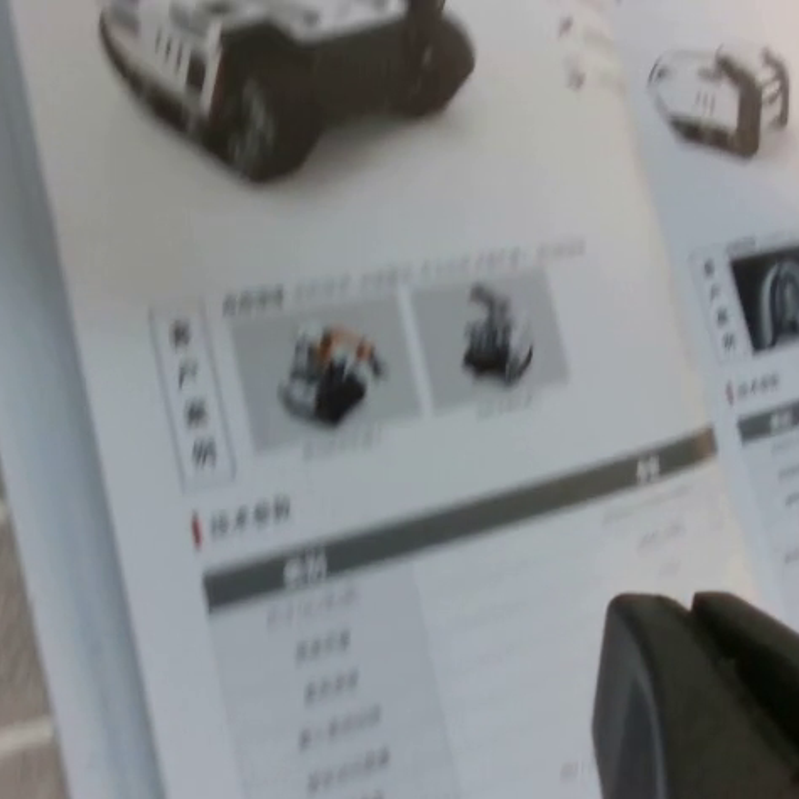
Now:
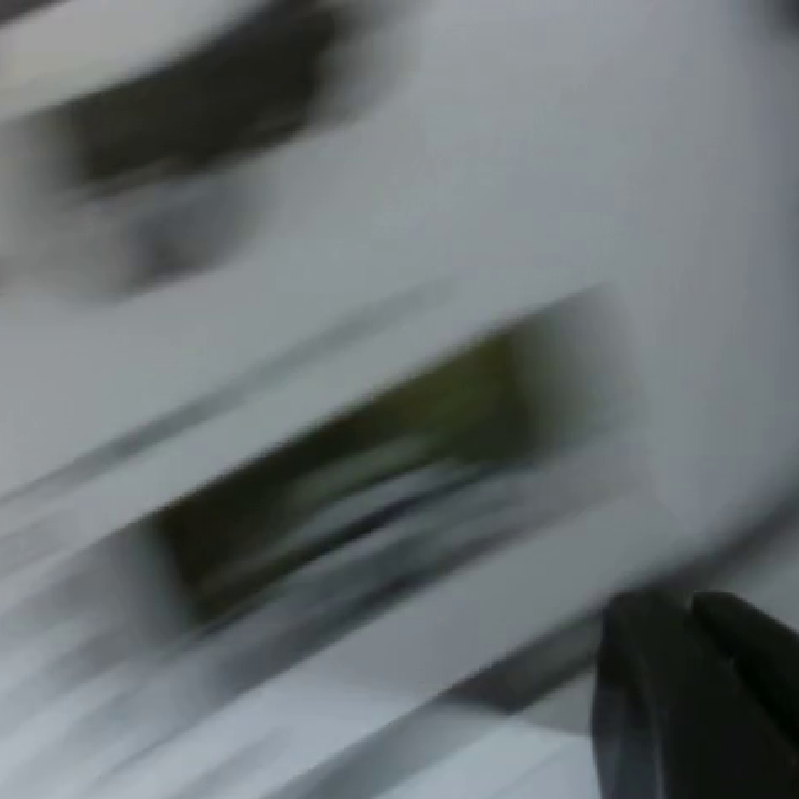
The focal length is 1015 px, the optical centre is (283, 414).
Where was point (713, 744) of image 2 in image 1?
on the gripper
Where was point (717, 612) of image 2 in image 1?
on the gripper
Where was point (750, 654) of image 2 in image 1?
on the gripper
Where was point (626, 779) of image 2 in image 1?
on the gripper
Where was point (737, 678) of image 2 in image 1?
on the gripper
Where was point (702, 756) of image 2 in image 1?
on the gripper
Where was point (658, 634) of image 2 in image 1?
on the gripper
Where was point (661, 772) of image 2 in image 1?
on the gripper
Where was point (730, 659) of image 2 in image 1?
on the gripper
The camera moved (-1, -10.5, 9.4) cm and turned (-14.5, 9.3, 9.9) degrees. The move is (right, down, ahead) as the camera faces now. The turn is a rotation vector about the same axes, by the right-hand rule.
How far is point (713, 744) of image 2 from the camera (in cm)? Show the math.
Same point in image 1: it moves with the camera, so can't triangulate
Depth by eye: about 8.0 cm
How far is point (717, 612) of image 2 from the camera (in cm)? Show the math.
Same point in image 1: it moves with the camera, so can't triangulate
Depth by eye: about 10.5 cm
